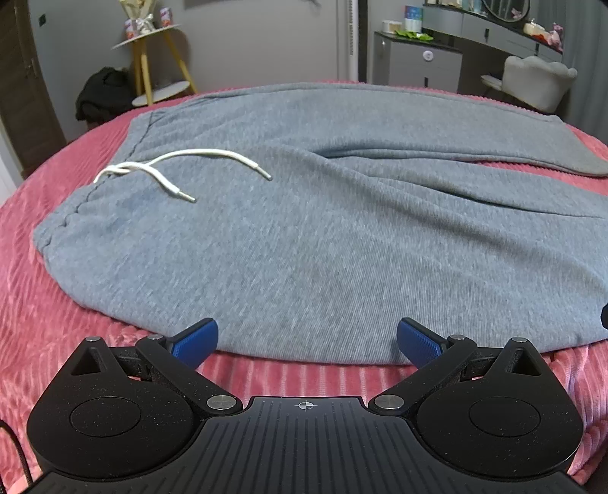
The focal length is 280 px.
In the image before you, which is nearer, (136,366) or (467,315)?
(136,366)

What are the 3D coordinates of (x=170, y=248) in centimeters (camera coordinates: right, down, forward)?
(-12.9, -0.5, 24.0)

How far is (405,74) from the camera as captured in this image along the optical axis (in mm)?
1180

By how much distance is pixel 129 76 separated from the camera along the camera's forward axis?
1.275m

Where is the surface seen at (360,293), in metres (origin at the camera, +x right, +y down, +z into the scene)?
(0.037, 0.030, 0.209)

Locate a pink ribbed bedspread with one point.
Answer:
(45, 296)

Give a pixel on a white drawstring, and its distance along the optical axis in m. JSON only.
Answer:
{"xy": [155, 174], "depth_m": 0.288}

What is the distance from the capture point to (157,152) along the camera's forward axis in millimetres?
329

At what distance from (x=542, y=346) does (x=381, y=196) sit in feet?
0.653

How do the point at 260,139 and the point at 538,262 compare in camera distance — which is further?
the point at 260,139

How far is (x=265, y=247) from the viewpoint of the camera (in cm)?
24.1

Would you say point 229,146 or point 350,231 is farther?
point 229,146

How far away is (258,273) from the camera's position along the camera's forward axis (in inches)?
8.87

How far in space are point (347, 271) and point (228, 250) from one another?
0.339 ft

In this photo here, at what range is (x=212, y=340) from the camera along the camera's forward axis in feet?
0.417

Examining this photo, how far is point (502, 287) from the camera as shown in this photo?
0.206 m

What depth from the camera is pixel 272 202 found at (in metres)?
0.276

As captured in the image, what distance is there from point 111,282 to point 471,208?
0.365 metres

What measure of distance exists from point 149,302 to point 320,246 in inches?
5.96
